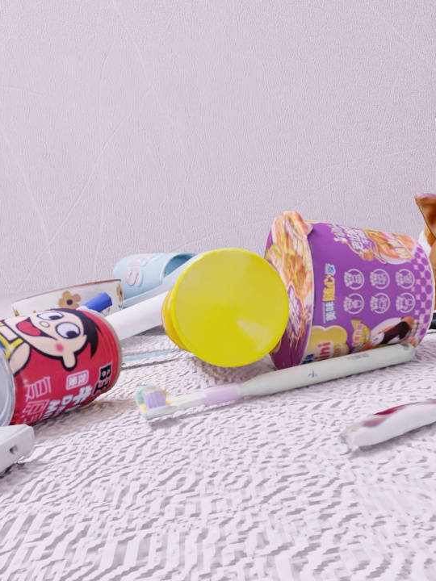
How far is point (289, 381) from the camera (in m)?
0.445
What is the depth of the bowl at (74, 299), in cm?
77.3
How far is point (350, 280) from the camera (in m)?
0.471
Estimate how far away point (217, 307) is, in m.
0.505
